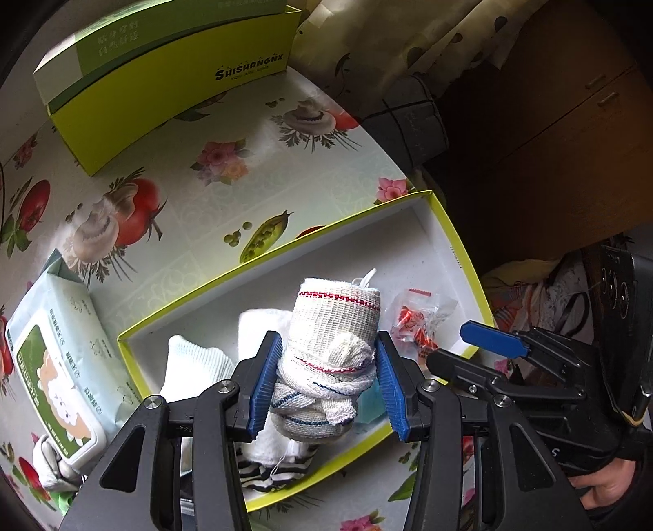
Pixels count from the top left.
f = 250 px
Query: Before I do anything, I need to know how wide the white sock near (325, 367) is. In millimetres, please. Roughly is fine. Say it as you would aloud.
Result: Thirty-eight millimetres
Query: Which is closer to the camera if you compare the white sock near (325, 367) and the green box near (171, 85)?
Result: The white sock
